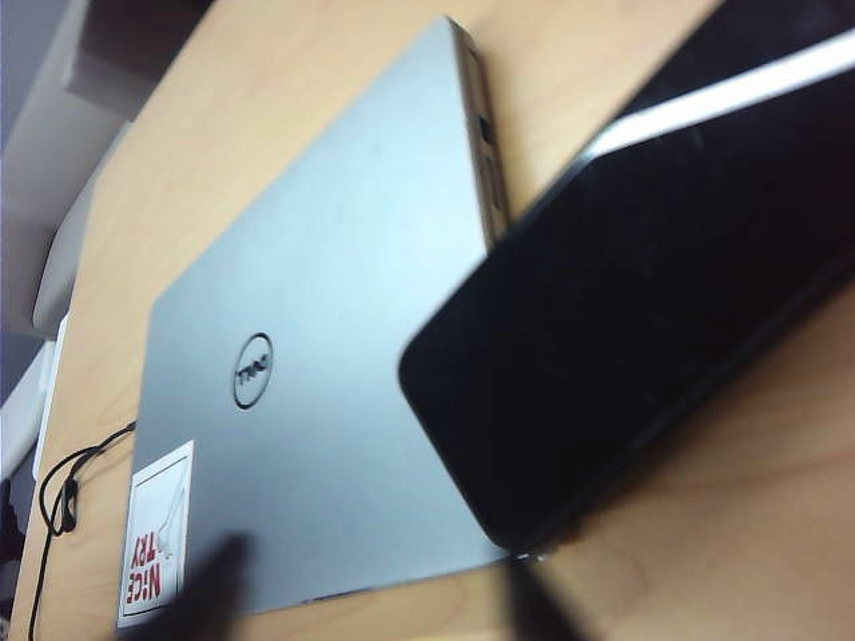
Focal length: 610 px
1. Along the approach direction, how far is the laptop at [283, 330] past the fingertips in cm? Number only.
19.1
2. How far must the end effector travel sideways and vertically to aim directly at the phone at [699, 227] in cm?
right: 7.7, then up: 1.7
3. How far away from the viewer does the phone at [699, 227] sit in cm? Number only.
16.2
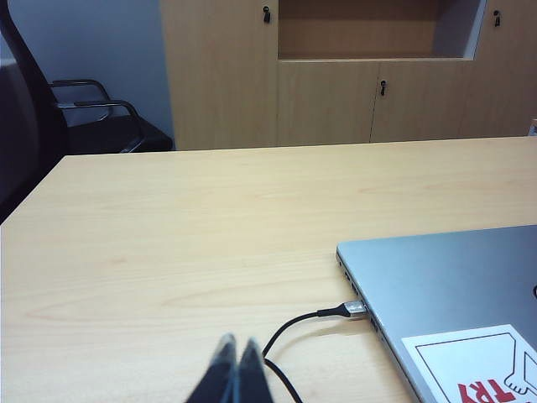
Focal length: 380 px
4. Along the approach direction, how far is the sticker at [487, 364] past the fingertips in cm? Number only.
11.3
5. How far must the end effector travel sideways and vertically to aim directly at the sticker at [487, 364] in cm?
right: 15.4, then down: 14.6
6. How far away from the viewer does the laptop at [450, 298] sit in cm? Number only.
32.2
